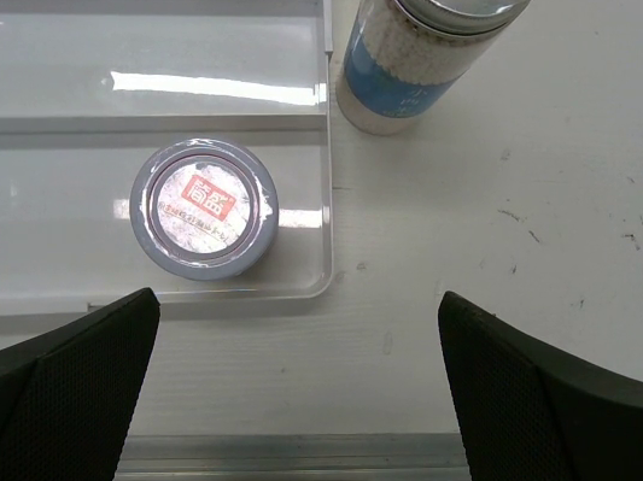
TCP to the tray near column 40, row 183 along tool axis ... 12.6 cm.
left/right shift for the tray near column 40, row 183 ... 16.1 cm to the left.
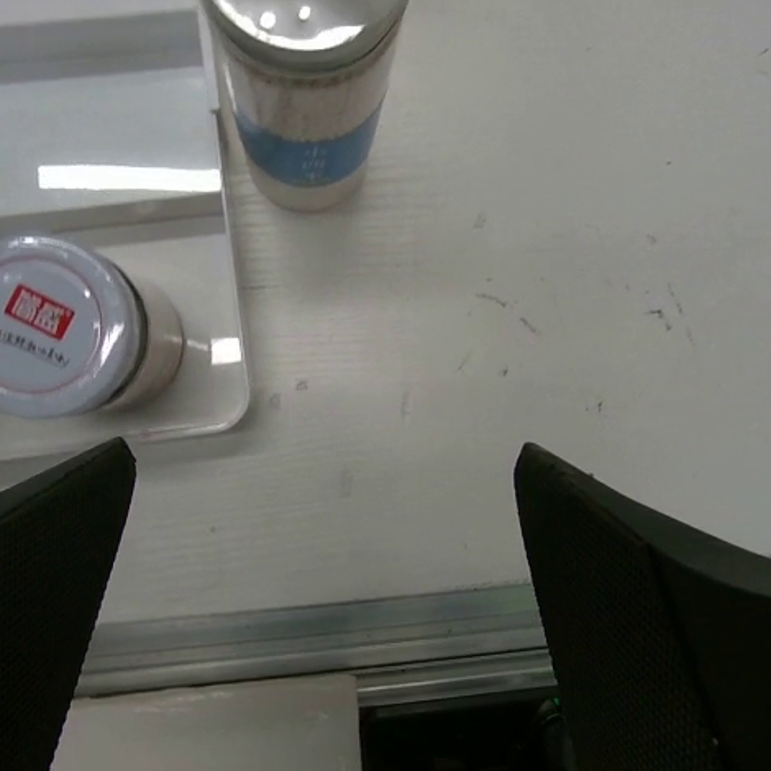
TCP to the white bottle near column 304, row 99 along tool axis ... 10.6 cm.
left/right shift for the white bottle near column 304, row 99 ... 0.8 cm to the left.
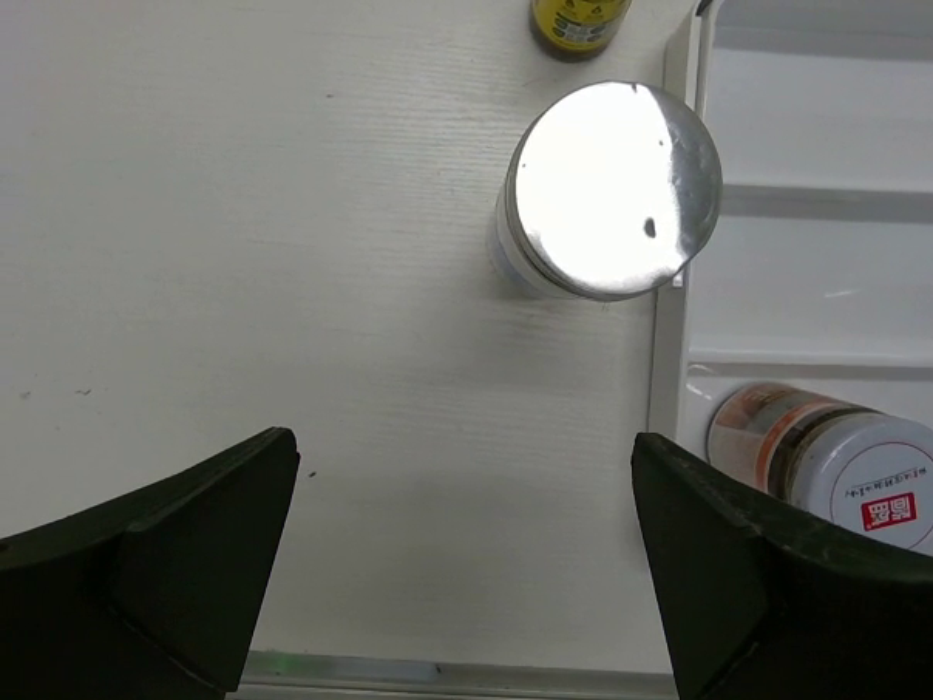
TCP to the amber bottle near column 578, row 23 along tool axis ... 20.0 cm.
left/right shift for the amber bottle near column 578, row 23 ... 4.5 cm to the right.
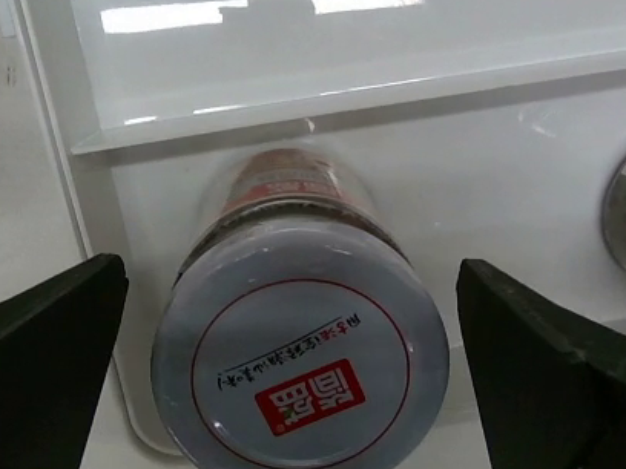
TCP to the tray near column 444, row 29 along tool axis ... 8.9 cm.
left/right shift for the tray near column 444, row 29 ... 4.9 cm to the right.
